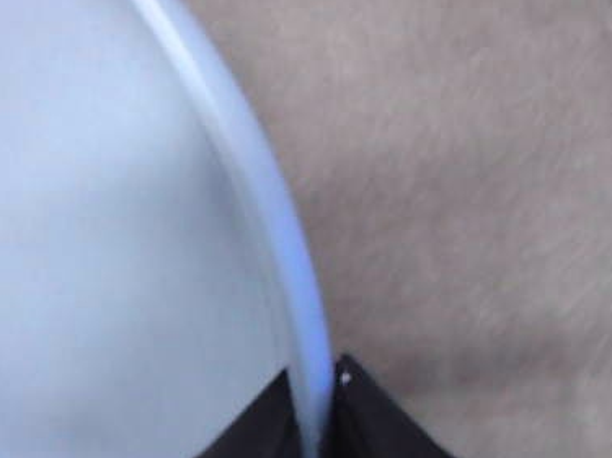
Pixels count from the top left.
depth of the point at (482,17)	12 inches
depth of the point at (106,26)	6 inches
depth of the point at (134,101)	6 inches
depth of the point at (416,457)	4 inches
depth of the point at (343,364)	5 inches
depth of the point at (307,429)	4 inches
